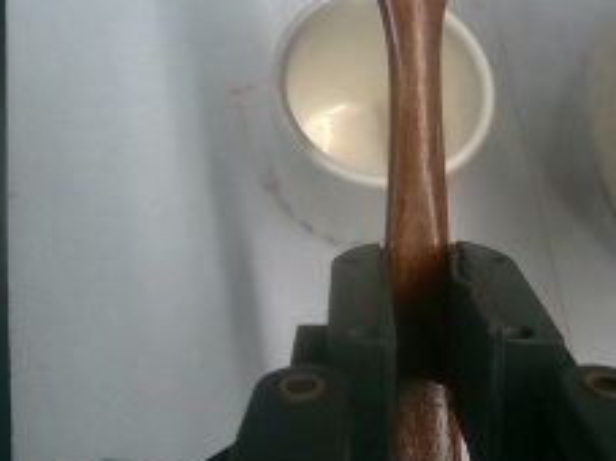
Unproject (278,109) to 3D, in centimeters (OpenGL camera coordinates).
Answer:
(-0.8, 3.3, -16.4)

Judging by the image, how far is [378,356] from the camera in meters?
0.072

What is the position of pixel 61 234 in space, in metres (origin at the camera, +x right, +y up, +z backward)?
(-0.088, -0.002, -0.221)

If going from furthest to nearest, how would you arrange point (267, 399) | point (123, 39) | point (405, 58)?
point (123, 39)
point (405, 58)
point (267, 399)

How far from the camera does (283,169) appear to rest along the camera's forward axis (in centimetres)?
19.6

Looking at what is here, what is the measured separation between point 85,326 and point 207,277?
4.5 centimetres

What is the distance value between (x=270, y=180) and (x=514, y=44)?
12.3 cm

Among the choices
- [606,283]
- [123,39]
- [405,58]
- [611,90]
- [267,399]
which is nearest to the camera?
[267,399]

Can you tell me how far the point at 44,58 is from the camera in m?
0.240

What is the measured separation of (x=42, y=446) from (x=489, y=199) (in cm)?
18.5

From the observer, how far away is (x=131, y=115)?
0.773 ft

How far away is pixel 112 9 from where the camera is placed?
24.7 centimetres

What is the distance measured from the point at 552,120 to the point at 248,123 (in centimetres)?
12.7

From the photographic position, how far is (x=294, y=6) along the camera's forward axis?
0.253 meters

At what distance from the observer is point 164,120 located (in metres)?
0.236

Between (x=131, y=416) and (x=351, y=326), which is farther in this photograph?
(x=131, y=416)

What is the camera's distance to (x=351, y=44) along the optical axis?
18.9 centimetres

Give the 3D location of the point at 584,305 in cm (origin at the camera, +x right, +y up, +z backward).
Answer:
(10.9, -2.9, -22.1)

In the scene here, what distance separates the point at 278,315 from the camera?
216 mm

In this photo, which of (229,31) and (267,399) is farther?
(229,31)

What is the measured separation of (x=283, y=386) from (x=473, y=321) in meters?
0.028

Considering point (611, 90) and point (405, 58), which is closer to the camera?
point (405, 58)

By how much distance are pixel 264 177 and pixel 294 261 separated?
35 millimetres
